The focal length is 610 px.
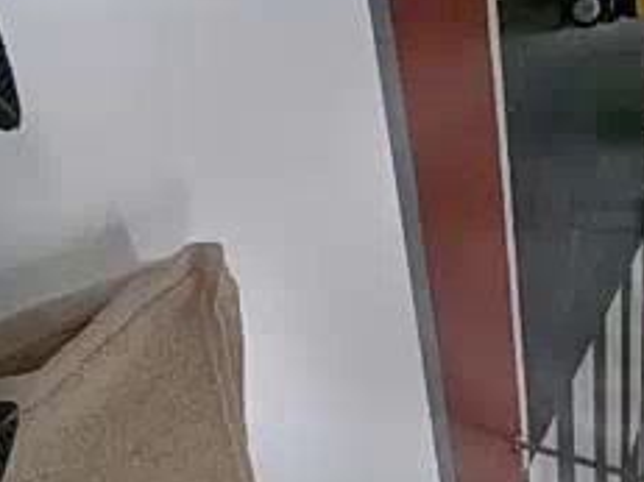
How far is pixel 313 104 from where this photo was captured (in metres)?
0.404

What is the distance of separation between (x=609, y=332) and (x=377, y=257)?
5393 millimetres

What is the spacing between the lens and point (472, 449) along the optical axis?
2962mm

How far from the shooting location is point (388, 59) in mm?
2074

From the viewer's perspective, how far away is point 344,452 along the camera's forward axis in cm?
46.6

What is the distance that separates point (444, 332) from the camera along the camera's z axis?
8.542ft

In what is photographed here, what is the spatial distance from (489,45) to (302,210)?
263.7cm

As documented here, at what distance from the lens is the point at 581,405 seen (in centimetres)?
471.8

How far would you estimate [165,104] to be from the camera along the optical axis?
12.02 inches

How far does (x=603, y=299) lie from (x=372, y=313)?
507.3 centimetres

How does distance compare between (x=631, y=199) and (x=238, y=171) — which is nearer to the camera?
(x=238, y=171)

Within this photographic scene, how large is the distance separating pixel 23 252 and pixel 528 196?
3346mm

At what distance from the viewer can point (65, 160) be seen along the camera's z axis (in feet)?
0.860

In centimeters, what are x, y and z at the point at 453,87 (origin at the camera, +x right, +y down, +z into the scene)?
(51.3, -61.1, 251.4)

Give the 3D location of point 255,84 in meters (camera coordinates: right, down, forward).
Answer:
(-0.040, -0.092, 0.358)

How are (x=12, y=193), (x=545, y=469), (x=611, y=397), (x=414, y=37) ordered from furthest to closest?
(x=611, y=397) > (x=545, y=469) > (x=414, y=37) > (x=12, y=193)

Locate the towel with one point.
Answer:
(135, 449)

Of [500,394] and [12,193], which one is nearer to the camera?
[12,193]
